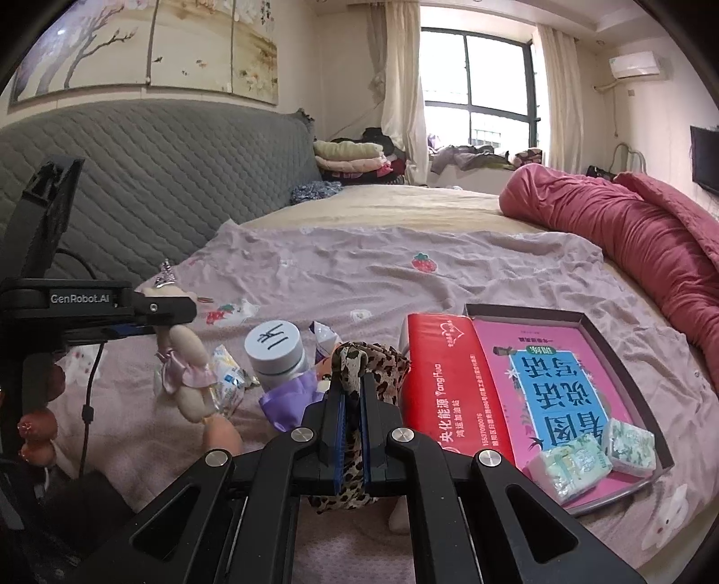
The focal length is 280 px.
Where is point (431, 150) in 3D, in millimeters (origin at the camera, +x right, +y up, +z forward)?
(832, 1709, 2597)

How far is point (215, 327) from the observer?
375mm

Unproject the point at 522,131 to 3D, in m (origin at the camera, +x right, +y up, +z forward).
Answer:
(2.236, 2.351, 2.638)

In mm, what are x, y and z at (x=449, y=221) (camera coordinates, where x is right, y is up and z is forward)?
(338, 306, 916)

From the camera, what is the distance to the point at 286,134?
1386 mm

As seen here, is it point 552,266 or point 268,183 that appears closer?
point 552,266

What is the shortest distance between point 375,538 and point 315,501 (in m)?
0.086

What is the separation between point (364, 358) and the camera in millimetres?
127

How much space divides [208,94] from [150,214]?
883 mm

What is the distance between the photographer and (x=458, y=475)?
0.210 feet

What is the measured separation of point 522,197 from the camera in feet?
3.058

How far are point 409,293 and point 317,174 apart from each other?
1.671m

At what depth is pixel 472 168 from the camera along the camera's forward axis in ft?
8.194

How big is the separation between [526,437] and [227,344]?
15.24 inches

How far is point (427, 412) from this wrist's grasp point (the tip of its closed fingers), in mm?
66

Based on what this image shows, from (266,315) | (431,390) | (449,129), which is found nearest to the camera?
(431,390)

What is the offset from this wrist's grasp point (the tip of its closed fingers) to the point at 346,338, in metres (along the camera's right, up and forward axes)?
(-0.012, -0.006, 0.248)

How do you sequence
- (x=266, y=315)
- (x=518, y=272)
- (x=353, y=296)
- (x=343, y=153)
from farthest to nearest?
(x=343, y=153) > (x=518, y=272) > (x=353, y=296) > (x=266, y=315)

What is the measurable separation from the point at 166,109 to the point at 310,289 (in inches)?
32.35

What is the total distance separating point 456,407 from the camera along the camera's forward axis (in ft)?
0.546

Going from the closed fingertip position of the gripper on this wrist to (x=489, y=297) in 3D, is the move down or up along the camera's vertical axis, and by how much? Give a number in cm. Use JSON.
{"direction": "up", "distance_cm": 5.4}

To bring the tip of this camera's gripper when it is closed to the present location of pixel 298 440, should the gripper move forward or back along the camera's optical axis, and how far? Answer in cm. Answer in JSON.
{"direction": "back", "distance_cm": 5.4}

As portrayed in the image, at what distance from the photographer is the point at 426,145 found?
233.0 centimetres

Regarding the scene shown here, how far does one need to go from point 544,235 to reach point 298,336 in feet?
2.422

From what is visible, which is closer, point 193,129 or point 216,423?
point 216,423

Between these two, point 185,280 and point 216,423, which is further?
point 185,280

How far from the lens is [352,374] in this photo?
0.385ft
